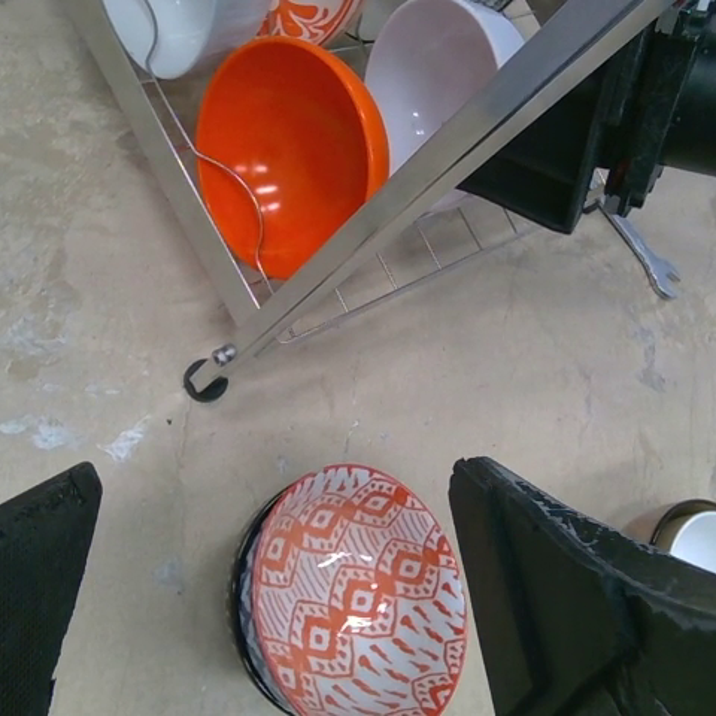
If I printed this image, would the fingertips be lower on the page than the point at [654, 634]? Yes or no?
No.
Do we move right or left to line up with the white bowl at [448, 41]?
right
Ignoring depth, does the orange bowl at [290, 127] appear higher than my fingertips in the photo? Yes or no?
Yes.
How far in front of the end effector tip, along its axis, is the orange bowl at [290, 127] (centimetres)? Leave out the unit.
21.8
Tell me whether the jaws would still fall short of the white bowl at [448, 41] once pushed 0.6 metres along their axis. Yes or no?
No.
